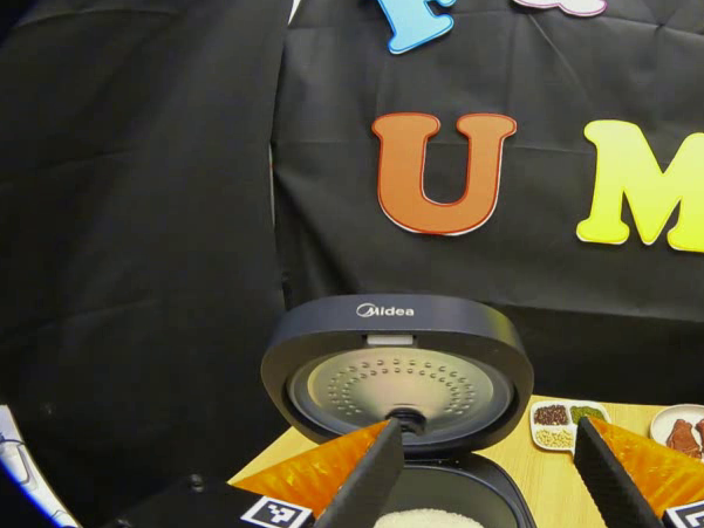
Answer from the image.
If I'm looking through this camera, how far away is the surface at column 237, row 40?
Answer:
Depth: 71.8cm.
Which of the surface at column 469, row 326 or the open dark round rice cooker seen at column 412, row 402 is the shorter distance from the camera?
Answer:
The surface at column 469, row 326 is nearer.
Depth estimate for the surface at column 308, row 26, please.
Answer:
81.0cm from the camera.
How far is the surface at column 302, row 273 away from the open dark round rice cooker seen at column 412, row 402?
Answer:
Just about 66.4cm.
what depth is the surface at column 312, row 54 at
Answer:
Somewhere near 81.4cm.
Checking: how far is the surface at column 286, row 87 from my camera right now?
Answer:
About 85.0cm from the camera.
